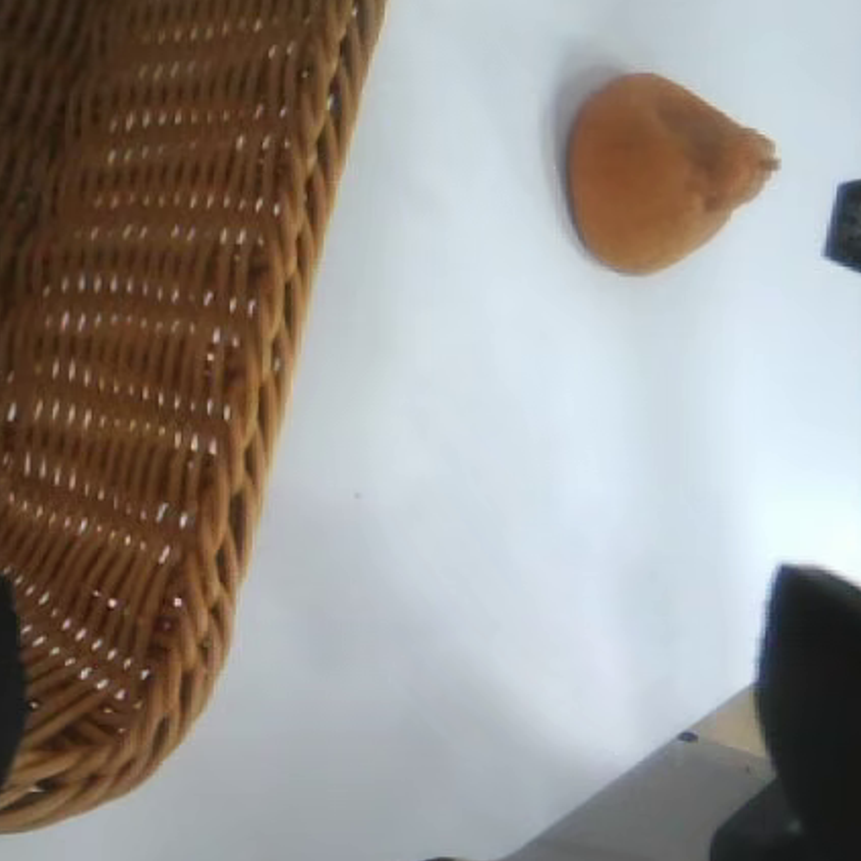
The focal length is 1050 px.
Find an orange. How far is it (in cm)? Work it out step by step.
Location: (656, 171)
Opposite edges: (601, 264), (701, 98)
Apparent size = sqrt((701 - 601)**2 + (264 - 98)**2) = 194 px
Actual size ~ 7.7 cm
Distance = focal length * actual size / apparent size = 1050 * 7.7 / 194 = 41.7 cm
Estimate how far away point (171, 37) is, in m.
0.264
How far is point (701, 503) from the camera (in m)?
0.552
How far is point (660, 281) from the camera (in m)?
0.507
